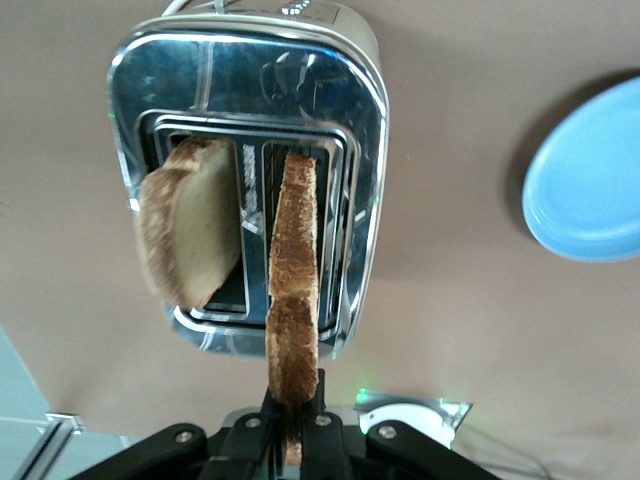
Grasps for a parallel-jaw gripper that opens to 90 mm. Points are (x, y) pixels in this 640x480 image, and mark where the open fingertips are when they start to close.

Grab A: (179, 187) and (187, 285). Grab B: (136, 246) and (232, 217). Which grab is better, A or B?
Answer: B

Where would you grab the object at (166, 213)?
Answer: [[122, 229], [244, 251]]

